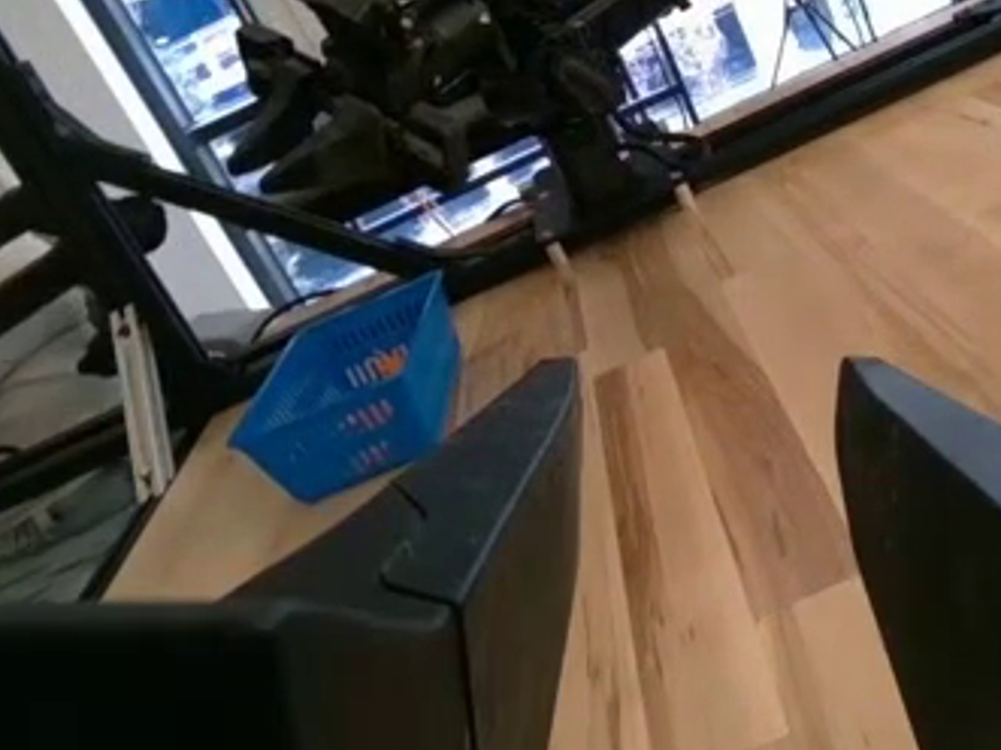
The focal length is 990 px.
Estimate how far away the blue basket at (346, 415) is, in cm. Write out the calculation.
Real size ≈ 14.4 cm
Opposite edges: (233, 447), (458, 350)
Size in pixels = √((458 − 233)² + (447 − 350)²) = 245 px
Depth = focal length × real size / size in pixels = 990 × 14.4 / 245 = 58.2 cm
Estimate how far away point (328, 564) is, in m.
0.062
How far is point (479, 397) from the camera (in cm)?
59.8
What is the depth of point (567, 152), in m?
0.756
